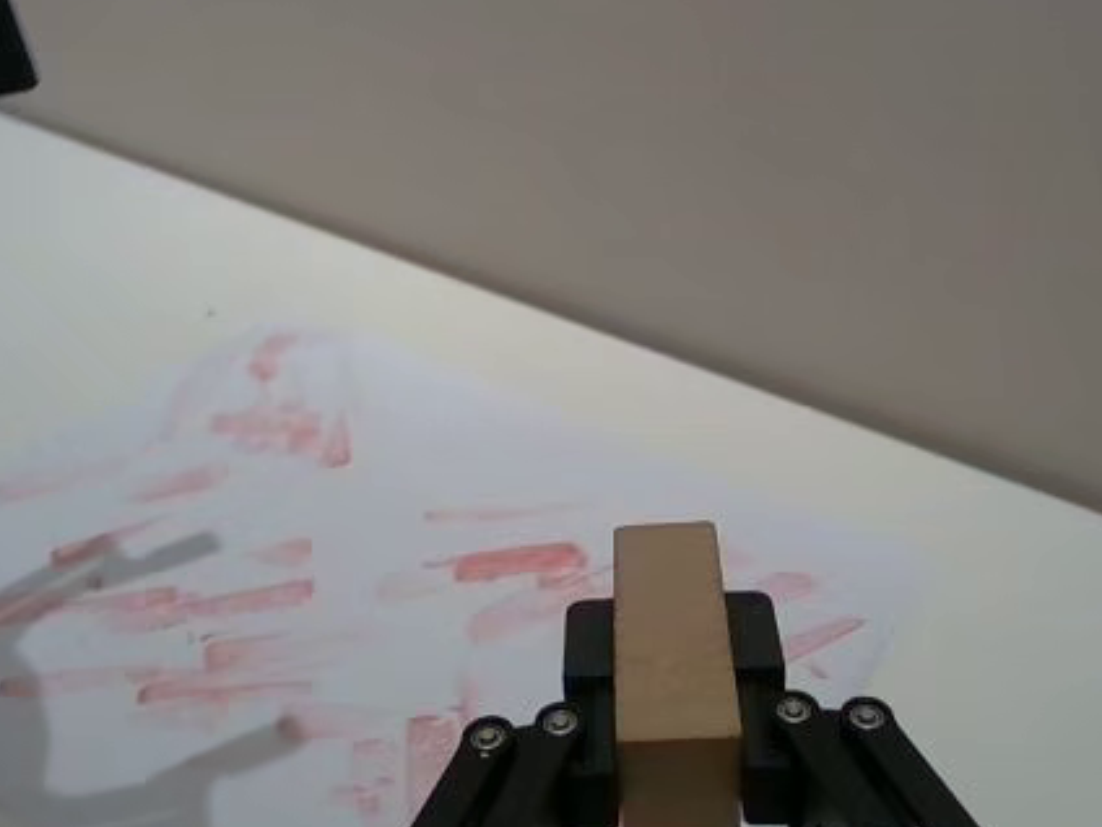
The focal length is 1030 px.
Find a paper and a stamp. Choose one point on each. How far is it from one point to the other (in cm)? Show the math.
Paper: pixel (331, 550), depth ≈ 34.0 cm
Stamp: pixel (671, 635), depth ≈ 15.7 cm
Difference across the image ≈ 11.0 cm
Depth difference = 34.0 − 15.7 = 18.3 cm
Total distance = √(difference across the image² + depth difference²) = √(11.0² + 18.3²) = 21.4 cm
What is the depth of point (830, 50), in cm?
33.9
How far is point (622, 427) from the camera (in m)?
0.40
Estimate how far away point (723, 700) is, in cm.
14.8
